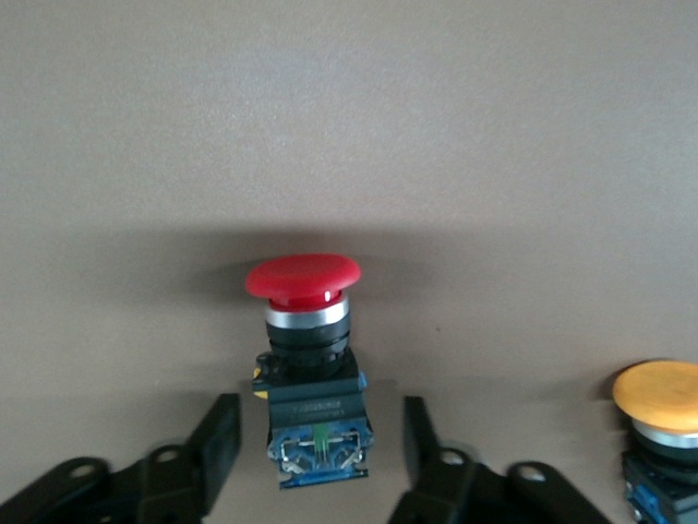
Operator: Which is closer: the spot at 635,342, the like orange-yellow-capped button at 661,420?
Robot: the like orange-yellow-capped button at 661,420
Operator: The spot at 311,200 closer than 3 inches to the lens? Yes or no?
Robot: no
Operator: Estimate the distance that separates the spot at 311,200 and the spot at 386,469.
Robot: about 4.7 inches
